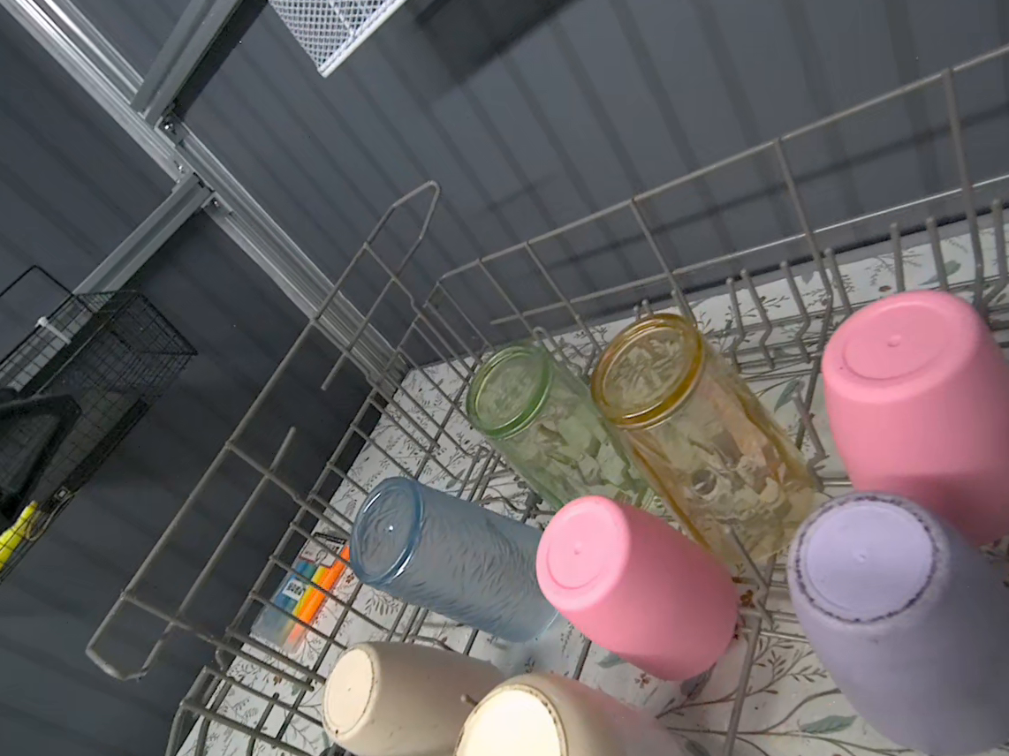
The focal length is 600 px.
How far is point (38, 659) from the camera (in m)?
0.685
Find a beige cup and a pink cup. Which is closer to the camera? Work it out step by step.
Beige cup: at (403, 692), depth ≈ 34.0 cm
Pink cup: at (633, 582), depth ≈ 28.6 cm
Compare the depths: 28.6 < 34.0
Closer to the camera: pink cup
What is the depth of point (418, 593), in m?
0.369
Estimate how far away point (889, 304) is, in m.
0.263
